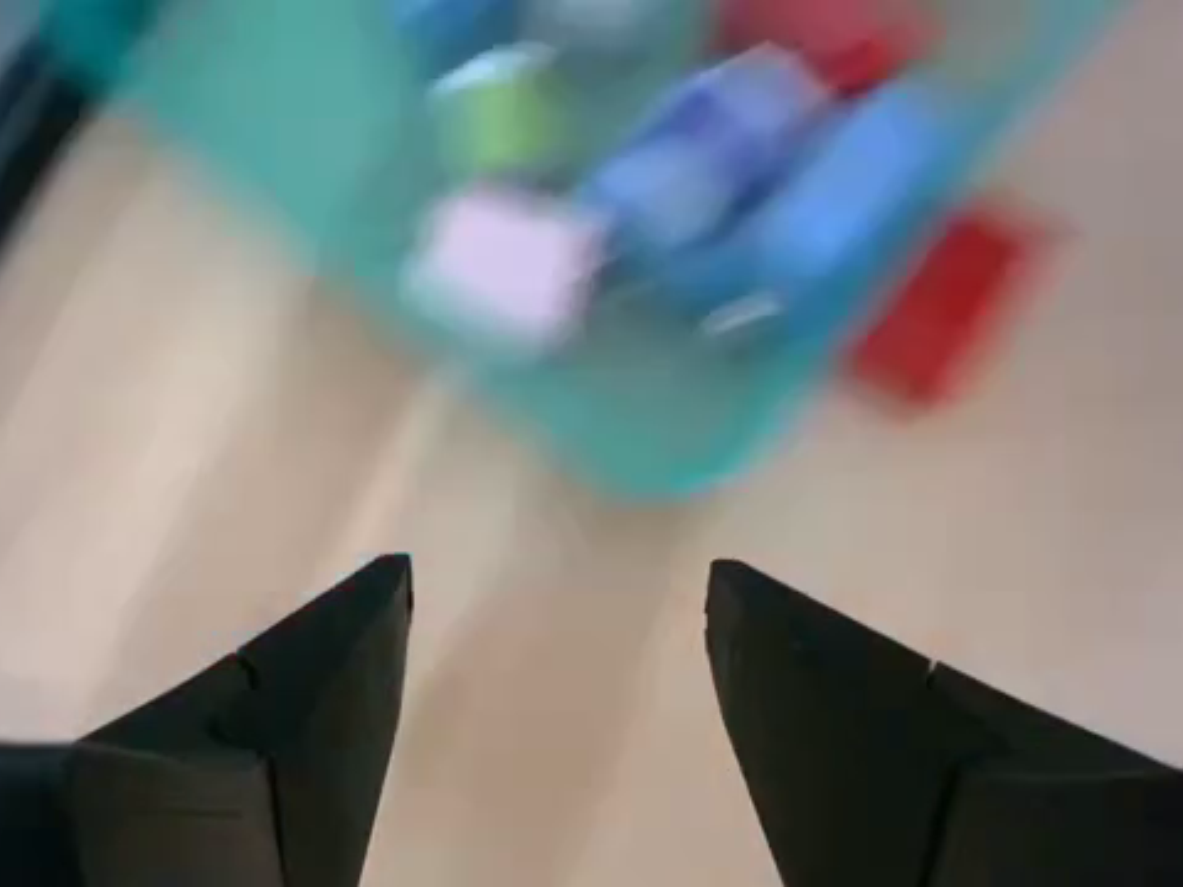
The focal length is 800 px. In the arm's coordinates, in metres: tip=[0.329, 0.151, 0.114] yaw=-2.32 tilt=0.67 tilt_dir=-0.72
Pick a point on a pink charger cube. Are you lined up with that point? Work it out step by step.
Pink charger cube: at (504, 267)
Where the gripper would land if lowered straight down: (529, 656)
Offset right in the picture ≈ -0.005 m
Offset up in the picture ≈ 0.106 m
Picture right, in the arm's axes = (cos(yaw), sin(yaw)) = (cos(-2.32), sin(-2.32)) = (-0.681, -0.732)
Picture up, in the arm's axes = (-sin(yaw), cos(yaw)) = (0.732, -0.681)
Move = offset right × picture right + offset up × picture up = -0.005 × (-0.681, -0.732) + 0.106 × (0.732, -0.681) = (0.081, -0.069) m
Goal = tip + move = (0.329, 0.151) + (0.081, -0.069) = (0.410, 0.082) m
Distance to move = √(0.081² + (-0.069)²) = 0.106 m
Lined up (within 0.02 m)? 0.106 ≥ 0.02, so no
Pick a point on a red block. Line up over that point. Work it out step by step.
Red block: at (920, 346)
Where the gripper would land if lowered straight down: (529, 656)
Offset right in the picture ≈ 0.116 m
Offset up in the picture ≈ 0.086 m
Picture right, in the arm's axes = (cos(yaw), sin(yaw)) = (cos(-2.32), sin(-2.32)) = (-0.681, -0.732)
Picture up, in the arm's axes = (-sin(yaw), cos(yaw)) = (0.732, -0.681)
Move = offset right × picture right + offset up × picture up = 0.116 × (-0.681, -0.732) + 0.086 × (0.732, -0.681) = (-0.016, -0.143) m
Goal = tip + move = (0.329, 0.151) + (-0.016, -0.143) = (0.313, 0.008) m
Distance to move = √((-0.016)² + (-0.143)²) = 0.144 m
Lined up to begin with (within 0.02 m)? 0.144 ≥ 0.02, so no
